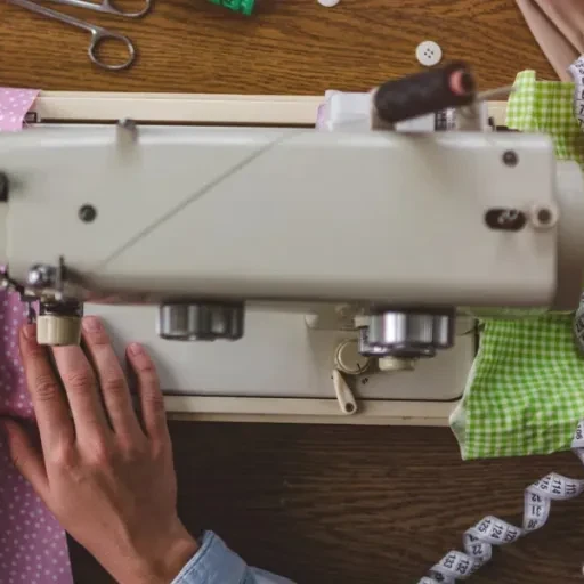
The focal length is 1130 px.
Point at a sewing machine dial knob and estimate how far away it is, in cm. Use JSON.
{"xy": [407, 334], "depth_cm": 62.0}
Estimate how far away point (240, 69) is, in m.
0.93
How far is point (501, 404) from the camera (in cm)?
80.5
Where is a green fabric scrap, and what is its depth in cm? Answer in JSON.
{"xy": [545, 348], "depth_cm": 82.1}
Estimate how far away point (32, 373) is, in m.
0.79
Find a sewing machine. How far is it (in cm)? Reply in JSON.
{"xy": [261, 243], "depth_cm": 60.6}
